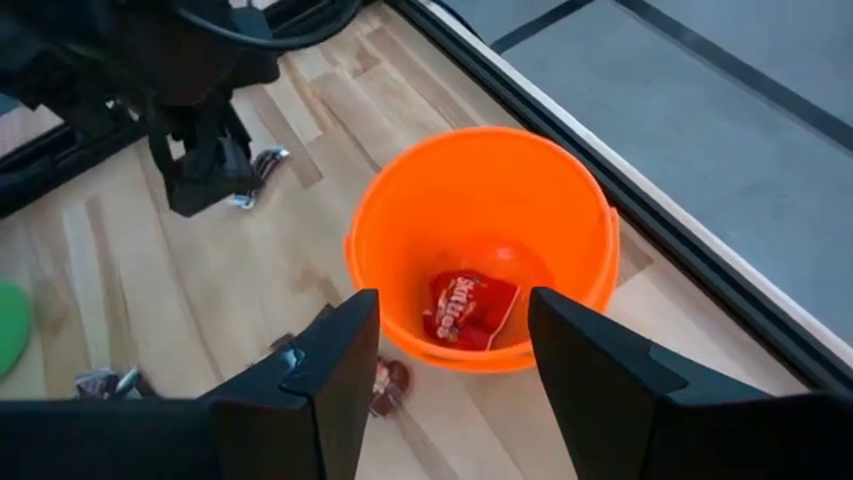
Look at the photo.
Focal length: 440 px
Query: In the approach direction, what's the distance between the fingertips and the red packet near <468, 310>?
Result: Around 0.187 meters to go.
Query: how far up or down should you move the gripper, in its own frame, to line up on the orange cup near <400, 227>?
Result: Shift 0.042 meters down.
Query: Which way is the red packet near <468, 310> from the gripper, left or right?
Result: The red packet near <468, 310>? right.
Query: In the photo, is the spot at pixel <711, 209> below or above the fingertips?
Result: The spot at pixel <711, 209> appears above the fingertips in the photo.
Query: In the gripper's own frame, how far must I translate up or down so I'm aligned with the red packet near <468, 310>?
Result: It's 0.106 meters down.
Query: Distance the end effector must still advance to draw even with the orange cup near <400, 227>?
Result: 0.186 meters along the approach axis.
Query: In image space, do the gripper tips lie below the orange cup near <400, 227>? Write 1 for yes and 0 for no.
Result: 1.
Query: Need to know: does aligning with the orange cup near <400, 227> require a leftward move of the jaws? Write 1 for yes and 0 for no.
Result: 1
